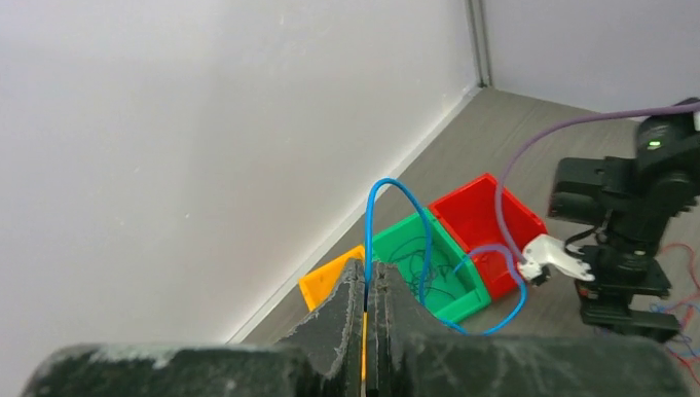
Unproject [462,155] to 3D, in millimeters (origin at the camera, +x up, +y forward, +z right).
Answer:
(87, 897, 230)

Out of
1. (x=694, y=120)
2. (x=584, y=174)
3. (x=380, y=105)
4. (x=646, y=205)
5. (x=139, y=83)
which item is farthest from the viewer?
(x=380, y=105)

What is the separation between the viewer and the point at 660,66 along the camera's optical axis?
2.457 ft

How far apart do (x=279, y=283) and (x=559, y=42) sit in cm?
72.0

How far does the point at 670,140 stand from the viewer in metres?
0.37

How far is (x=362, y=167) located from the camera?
888 millimetres

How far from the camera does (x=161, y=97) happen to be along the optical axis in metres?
0.59

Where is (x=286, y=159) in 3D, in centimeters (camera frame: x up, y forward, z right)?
(6.4, 75.8, -10.5)

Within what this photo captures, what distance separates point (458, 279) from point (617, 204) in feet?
1.05

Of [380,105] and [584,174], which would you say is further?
[380,105]

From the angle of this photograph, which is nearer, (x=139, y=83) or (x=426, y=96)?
(x=139, y=83)

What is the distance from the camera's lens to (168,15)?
56.6 cm

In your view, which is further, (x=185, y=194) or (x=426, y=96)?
(x=426, y=96)

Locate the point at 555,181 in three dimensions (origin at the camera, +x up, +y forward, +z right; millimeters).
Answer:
(18, 449, 215)

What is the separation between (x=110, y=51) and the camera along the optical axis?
53.7 cm

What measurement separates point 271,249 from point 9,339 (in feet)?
1.23

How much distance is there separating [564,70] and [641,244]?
1.870ft

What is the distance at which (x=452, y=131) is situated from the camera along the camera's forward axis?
959mm

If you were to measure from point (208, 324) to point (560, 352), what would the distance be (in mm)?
796

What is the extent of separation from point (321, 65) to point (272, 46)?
9.6cm

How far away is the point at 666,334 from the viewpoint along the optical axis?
446mm

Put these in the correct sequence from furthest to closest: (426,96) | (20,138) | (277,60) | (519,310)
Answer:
(426,96)
(277,60)
(519,310)
(20,138)

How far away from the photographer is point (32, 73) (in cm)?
49.7
